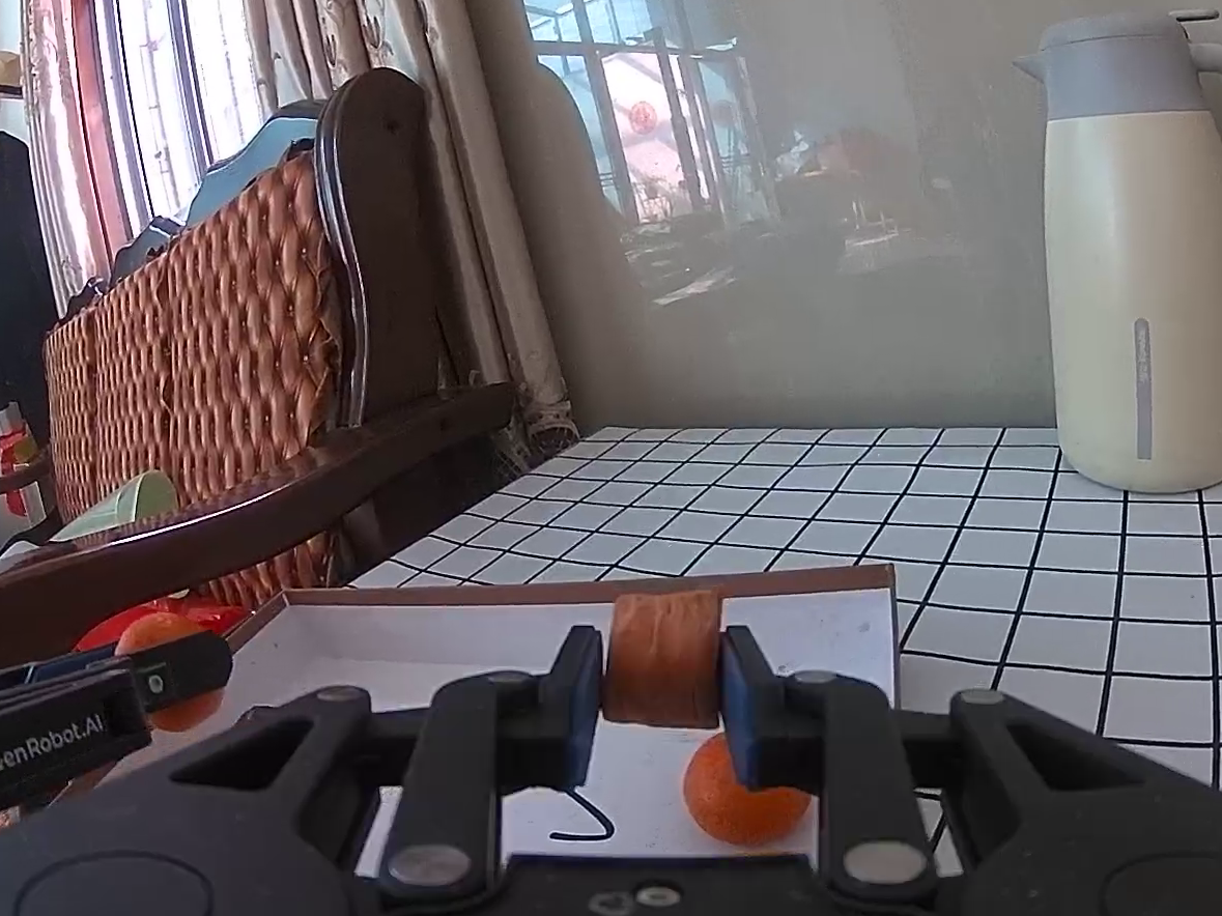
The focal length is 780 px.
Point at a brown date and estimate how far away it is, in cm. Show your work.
Position in the image: (663, 656)
Endpoints: (608, 653), (718, 657)
Apparent size = sqrt((718 - 608)**2 + (657 - 653)**2) = 110 px
Physical size ~ 1.8 cm
Depth = focal length * physical size / apparent size = 780 * 1.8 / 110 = 12.8 cm
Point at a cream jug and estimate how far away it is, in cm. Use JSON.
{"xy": [1144, 254], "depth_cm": 34.4}
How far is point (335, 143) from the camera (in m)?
0.62
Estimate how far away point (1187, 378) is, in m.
0.35
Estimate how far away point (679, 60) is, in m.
0.60
